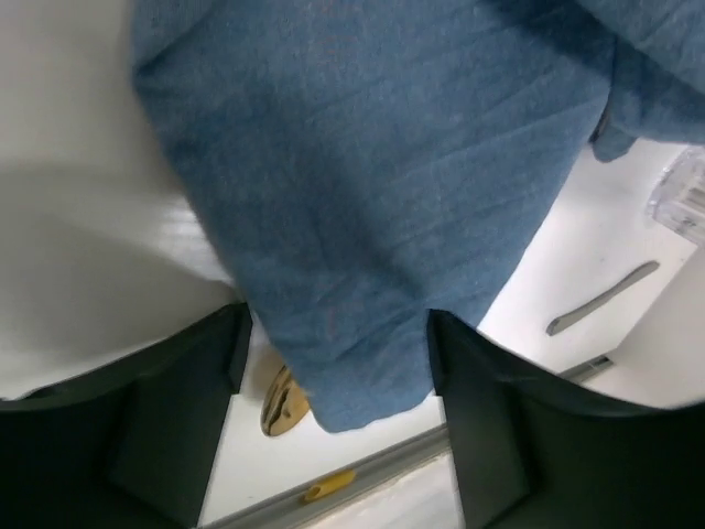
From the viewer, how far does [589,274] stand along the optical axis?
37.2 centimetres

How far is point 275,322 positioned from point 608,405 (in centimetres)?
10.1

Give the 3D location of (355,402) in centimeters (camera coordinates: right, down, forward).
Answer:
(0.1, 5.5, 17.7)

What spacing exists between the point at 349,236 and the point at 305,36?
6.2 centimetres

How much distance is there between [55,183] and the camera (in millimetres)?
93

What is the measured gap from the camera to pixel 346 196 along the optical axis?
13.7cm

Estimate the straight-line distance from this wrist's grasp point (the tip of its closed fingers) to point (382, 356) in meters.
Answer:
0.034

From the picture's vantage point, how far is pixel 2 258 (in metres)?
0.096

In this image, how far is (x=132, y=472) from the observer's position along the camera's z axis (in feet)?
0.265

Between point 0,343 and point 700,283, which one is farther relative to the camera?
point 700,283

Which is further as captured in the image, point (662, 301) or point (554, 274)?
point (662, 301)

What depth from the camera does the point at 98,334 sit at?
121mm

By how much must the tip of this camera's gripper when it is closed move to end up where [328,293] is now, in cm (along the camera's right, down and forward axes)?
(-0.2, -0.8, 0.0)

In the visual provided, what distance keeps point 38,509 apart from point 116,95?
0.077 metres

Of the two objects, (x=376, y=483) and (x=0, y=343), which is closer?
(x=0, y=343)

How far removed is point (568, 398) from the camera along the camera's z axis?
0.073 metres

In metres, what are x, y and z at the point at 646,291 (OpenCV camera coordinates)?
(0.390, 0.030, 0.570)

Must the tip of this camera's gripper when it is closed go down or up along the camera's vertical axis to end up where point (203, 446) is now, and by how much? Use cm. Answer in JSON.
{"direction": "down", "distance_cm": 3.2}

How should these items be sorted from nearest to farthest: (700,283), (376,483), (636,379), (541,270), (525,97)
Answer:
(525,97)
(541,270)
(376,483)
(700,283)
(636,379)

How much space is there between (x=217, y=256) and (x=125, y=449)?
0.064 m

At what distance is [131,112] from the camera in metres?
0.094

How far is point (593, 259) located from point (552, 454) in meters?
0.339

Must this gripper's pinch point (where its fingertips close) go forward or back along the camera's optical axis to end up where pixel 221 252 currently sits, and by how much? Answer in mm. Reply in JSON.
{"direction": "back", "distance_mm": 25}

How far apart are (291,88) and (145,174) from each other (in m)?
0.041

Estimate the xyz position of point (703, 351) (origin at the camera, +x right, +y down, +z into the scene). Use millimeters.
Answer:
(543, 127, 662)

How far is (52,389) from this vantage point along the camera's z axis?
7.8 centimetres

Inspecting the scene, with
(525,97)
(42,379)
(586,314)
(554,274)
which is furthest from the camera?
(586,314)
